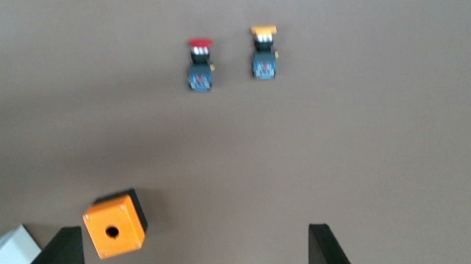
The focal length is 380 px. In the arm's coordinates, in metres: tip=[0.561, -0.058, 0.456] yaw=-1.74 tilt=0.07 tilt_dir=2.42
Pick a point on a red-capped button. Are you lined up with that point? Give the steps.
Red-capped button: at (200, 63)
Where the gripper would land: (221, 80)
Error right in the picture ≈ -0.032 m
Error up in the picture ≈ 0.028 m
Picture right, in the arm's axes = (cos(yaw), sin(yaw)) = (cos(-1.74), sin(-1.74)) = (-0.168, -0.986)
Picture up, in the arm's axes = (-sin(yaw), cos(yaw)) = (0.986, -0.168)
Move = error right * picture right + error up * picture up = -0.032 * (-0.168, -0.986) + 0.028 * (0.986, -0.168) = (0.033, 0.027) m
Target = tip + move = (0.561, -0.058) + (0.033, 0.027) = (0.594, -0.031) m
Distance to move = sqrt(0.033^2 + 0.027^2) = 0.043 m
Lined up (within 0.02 m)? 0.043 >= 0.02, so no
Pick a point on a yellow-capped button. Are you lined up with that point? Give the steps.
Yellow-capped button: at (265, 54)
Where the gripper would land: (221, 80)
Error right in the picture ≈ 0.068 m
Error up in the picture ≈ 0.043 m
Picture right, in the arm's axes = (cos(yaw), sin(yaw)) = (cos(-1.74), sin(-1.74)) = (-0.168, -0.986)
Picture up, in the arm's axes = (-sin(yaw), cos(yaw)) = (0.986, -0.168)
Move = error right * picture right + error up * picture up = 0.068 * (-0.168, -0.986) + 0.043 * (0.986, -0.168) = (0.031, -0.074) m
Target = tip + move = (0.561, -0.058) + (0.031, -0.074) = (0.592, -0.132) m
Distance to move = sqrt(0.031^2 + (-0.074)^2) = 0.080 m
Lined up (within 0.02 m)? 0.080 >= 0.02, so no
